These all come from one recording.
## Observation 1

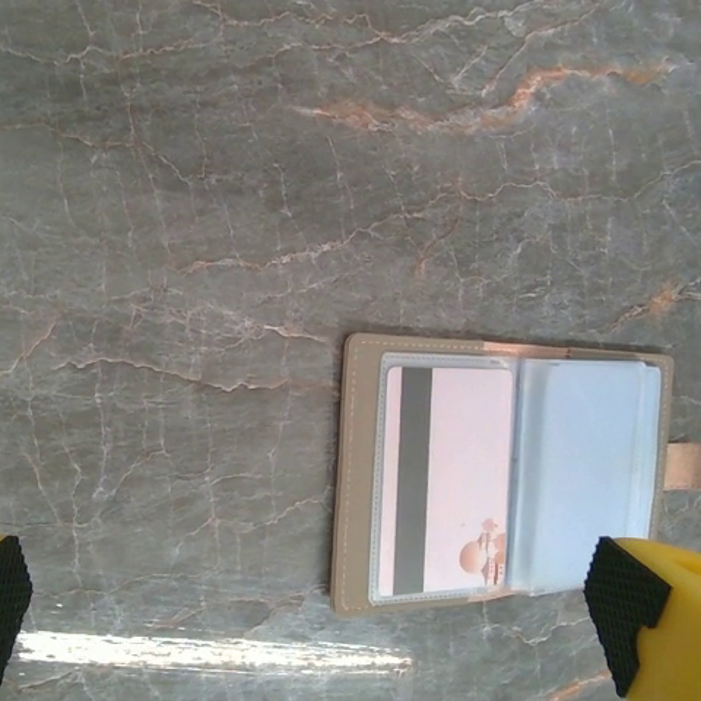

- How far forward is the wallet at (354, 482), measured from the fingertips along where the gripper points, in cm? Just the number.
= 10.2
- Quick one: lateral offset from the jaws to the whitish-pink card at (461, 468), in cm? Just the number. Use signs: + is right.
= 5.9
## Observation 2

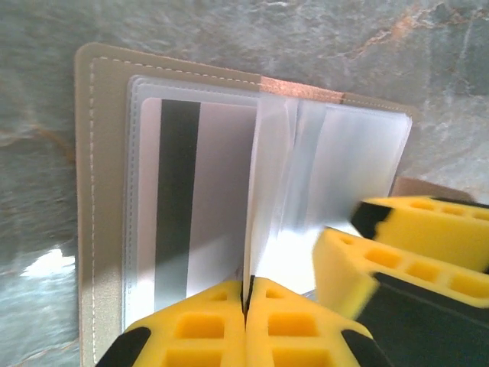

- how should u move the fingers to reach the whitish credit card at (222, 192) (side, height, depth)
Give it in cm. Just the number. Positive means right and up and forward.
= -0.8, 2.1, 2.9
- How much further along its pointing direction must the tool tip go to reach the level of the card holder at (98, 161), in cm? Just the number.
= 1.2
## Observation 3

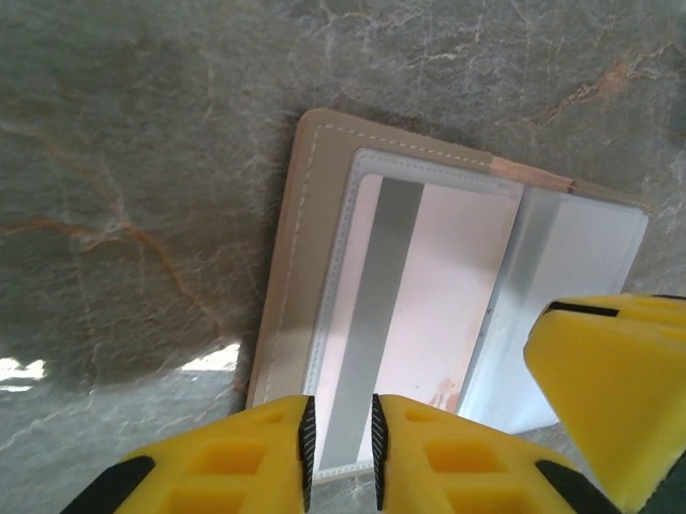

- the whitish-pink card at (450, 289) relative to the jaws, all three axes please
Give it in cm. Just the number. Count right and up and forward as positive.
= 3.2, 0.9, 4.1
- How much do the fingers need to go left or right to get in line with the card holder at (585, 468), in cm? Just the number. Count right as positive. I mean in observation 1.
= 11.4
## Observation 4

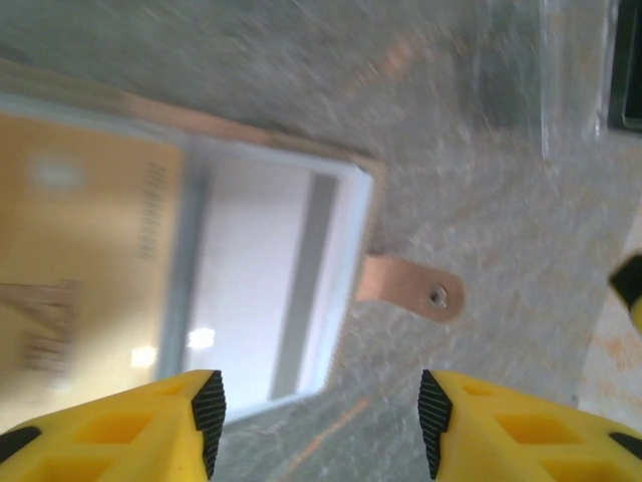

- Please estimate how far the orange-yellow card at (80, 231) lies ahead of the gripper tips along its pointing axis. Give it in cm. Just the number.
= 1.3
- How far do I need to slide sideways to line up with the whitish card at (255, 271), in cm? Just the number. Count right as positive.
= -2.2
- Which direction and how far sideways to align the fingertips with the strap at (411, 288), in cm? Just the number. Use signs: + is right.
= 4.0
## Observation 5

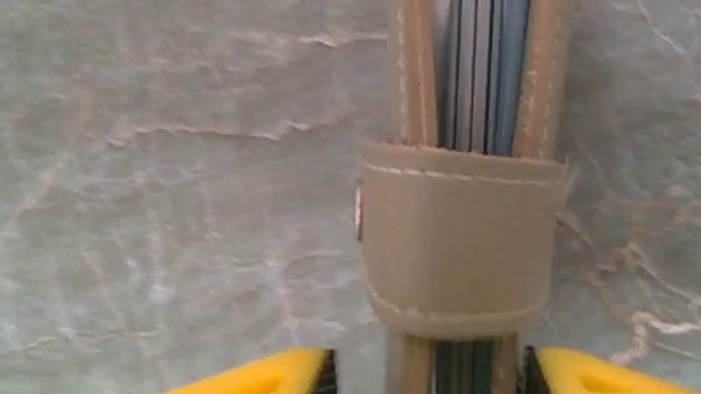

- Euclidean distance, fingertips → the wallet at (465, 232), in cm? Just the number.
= 2.3
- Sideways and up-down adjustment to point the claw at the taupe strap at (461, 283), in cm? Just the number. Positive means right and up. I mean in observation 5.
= 0.4, 1.7
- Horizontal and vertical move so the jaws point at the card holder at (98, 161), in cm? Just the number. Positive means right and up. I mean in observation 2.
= -4.3, 4.0
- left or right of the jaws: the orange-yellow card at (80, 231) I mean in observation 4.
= left
